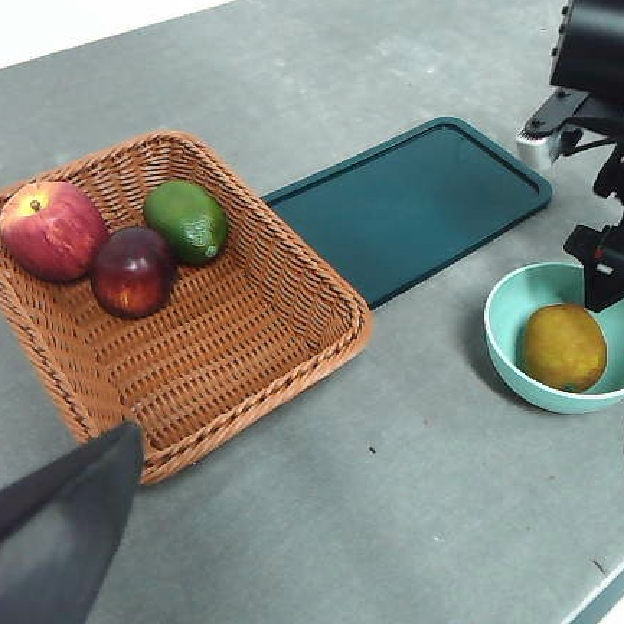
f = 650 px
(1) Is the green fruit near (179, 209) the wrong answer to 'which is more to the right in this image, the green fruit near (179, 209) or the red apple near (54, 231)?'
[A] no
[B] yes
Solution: [A]
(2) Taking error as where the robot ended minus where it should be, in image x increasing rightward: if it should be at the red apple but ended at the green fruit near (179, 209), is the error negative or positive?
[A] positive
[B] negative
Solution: [A]
